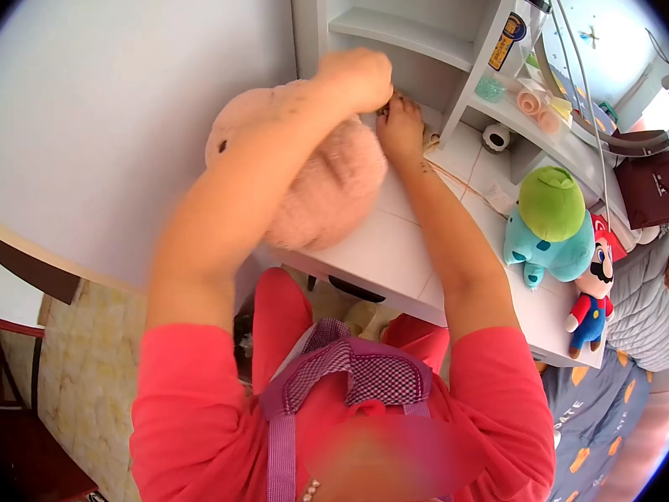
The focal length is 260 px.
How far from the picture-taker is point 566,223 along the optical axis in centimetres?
22.3

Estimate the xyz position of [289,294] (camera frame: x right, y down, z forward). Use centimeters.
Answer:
(-10.7, 10.4, 60.0)

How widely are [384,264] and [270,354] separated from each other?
0.327m

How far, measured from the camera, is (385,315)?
1001 mm

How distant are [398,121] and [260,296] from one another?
48.1 cm

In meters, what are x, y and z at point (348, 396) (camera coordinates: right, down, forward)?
(0.016, 0.162, 0.255)

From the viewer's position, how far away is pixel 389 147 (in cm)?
35.9

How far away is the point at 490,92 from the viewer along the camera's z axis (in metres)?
0.271

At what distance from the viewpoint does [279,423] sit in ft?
0.627

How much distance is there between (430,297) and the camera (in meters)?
0.326

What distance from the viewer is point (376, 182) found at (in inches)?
10.35

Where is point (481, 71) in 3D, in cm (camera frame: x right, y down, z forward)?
(19.6, -23.4, 23.5)

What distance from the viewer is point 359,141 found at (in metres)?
0.236

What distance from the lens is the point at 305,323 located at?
58.5 cm

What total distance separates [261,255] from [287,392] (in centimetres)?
58.7
